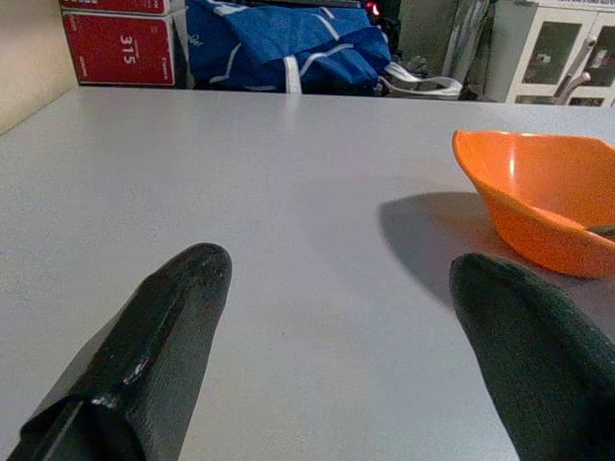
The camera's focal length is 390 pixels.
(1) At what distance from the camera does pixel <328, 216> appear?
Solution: The distance between the lens and pixel <328, 216> is 31.7cm.
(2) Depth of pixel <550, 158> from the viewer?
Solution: In this image, the depth of pixel <550, 158> is roughly 35.2cm.
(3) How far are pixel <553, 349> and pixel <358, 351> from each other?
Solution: distance from pixel <553, 349> to pixel <358, 351> is roughly 14.1cm
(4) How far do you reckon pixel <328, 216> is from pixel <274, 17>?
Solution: The straight-line distance between pixel <328, 216> and pixel <274, 17> is 48.1cm.
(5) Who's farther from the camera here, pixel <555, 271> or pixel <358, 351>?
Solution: Of pixel <555, 271> and pixel <358, 351>, the one with the larger depth is pixel <555, 271>.
